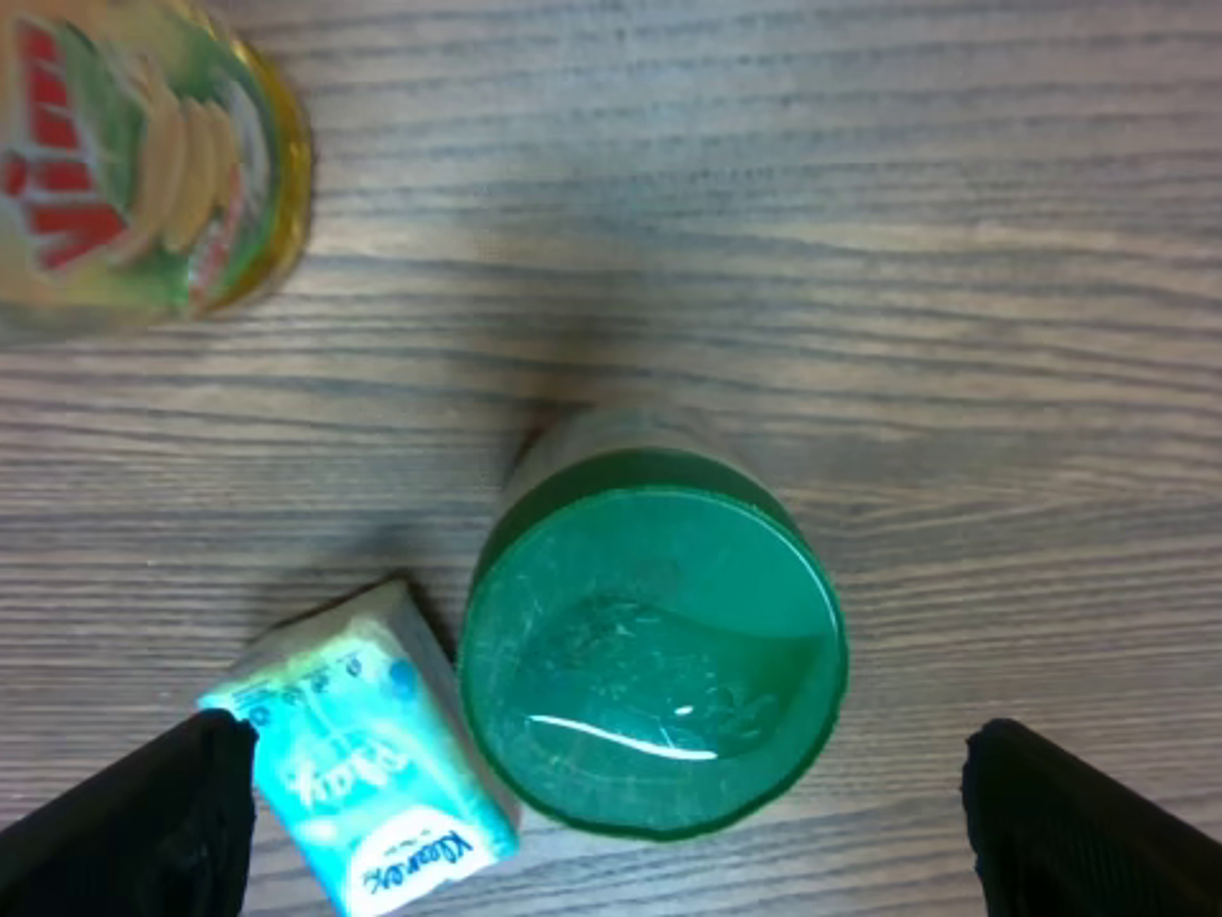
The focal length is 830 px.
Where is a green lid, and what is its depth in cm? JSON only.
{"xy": [655, 635], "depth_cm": 12.8}
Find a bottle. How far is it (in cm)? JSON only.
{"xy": [67, 156], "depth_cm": 10.5}
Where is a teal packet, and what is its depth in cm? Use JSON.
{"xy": [395, 811], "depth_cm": 20.2}
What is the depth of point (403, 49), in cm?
19.0
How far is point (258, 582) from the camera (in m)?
0.22
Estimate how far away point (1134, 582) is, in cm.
23.0
